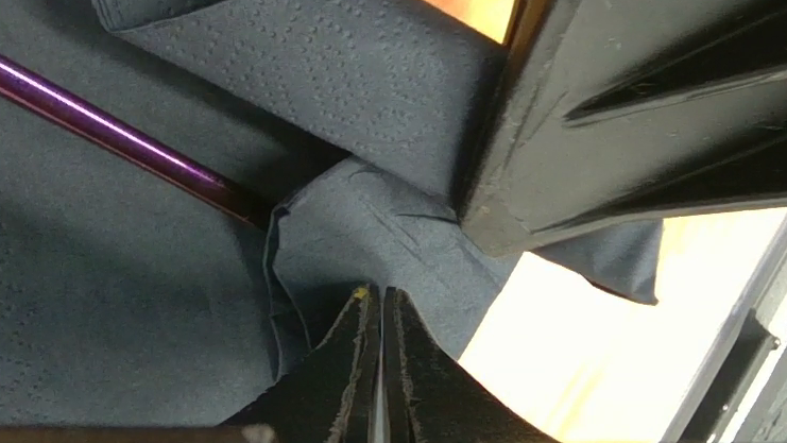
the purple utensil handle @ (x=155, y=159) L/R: left
